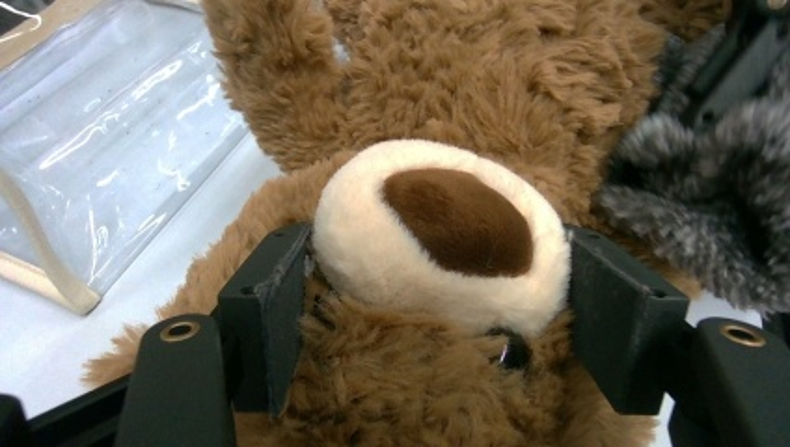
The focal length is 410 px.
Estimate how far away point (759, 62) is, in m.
0.124
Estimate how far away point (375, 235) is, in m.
0.090
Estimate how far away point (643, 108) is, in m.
0.129
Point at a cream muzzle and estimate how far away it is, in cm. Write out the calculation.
Pixel: (438, 231)
Edge pixels: (320, 201), (569, 266)
Span in the image = √((569 - 320)² + (266 - 201)²) = 257 px
Actual span ≈ 5.9 cm
Distance from the camera = focal length · actual span / span in the image = 410 · 5.9 / 257 = 9.4 cm
